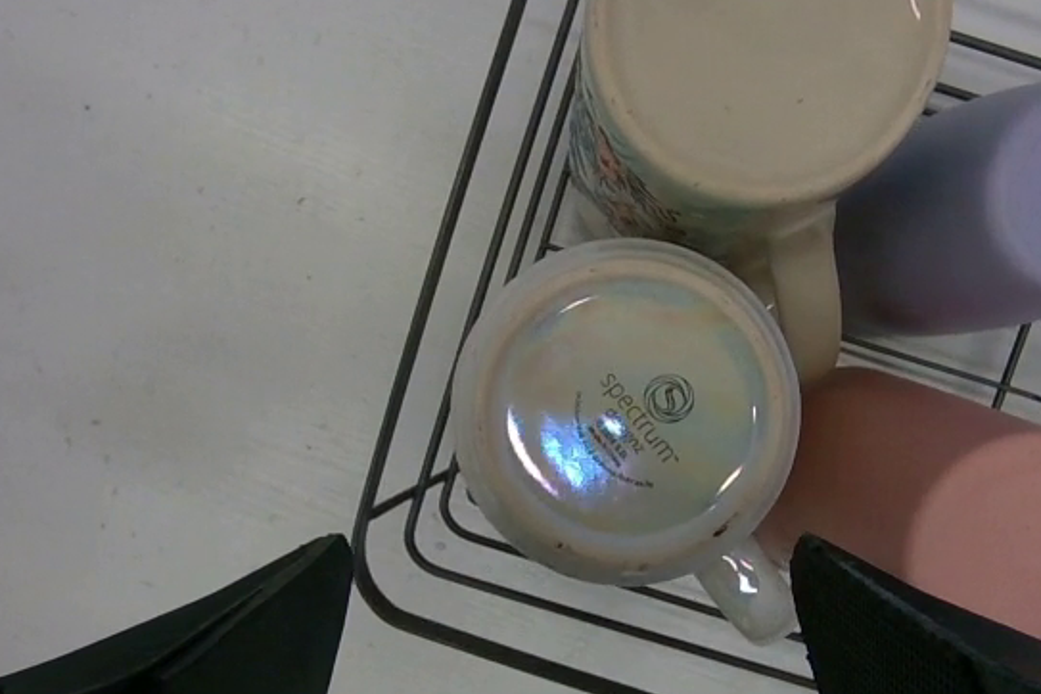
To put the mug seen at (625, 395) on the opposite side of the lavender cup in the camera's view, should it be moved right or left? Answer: right
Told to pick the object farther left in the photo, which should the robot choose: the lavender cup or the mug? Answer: the mug
